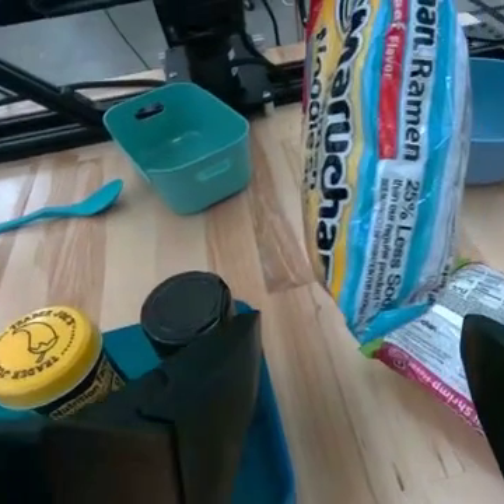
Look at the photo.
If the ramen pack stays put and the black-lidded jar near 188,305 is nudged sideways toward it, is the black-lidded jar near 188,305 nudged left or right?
Right
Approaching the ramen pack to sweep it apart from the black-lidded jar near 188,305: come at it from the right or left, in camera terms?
Left
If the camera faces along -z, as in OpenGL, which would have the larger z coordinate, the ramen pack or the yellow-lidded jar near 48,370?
The ramen pack
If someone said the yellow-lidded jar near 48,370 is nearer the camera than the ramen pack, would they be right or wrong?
Wrong
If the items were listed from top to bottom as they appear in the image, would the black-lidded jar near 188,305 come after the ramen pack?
Yes
